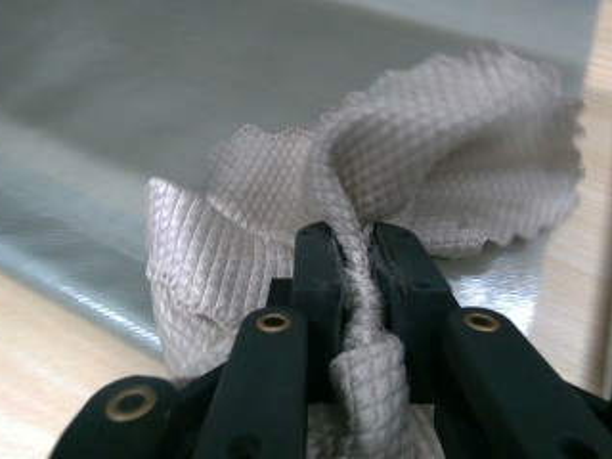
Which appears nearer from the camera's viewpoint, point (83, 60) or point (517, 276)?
point (517, 276)

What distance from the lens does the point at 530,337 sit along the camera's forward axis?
0.118 meters

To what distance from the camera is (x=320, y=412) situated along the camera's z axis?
69 millimetres

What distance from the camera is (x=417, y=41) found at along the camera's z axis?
19.0 cm

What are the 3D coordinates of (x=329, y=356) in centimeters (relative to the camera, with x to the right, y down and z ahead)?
(0.4, 2.2, 7.2)

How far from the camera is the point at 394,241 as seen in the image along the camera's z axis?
0.286ft

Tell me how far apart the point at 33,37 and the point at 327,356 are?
0.681 feet

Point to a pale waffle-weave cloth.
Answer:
[446,161]

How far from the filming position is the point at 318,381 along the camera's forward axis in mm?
71

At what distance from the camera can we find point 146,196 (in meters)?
0.138

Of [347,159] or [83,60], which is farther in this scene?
[83,60]

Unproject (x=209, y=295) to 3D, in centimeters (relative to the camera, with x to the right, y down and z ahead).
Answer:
(-2.1, 1.5, 9.3)

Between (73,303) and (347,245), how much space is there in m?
0.088

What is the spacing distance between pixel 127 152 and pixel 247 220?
0.072 metres

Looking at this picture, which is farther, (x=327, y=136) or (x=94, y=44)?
(x=94, y=44)

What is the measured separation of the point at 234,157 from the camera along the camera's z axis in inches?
5.03

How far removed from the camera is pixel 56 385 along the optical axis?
11.2 centimetres

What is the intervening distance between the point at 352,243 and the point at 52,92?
15.4cm
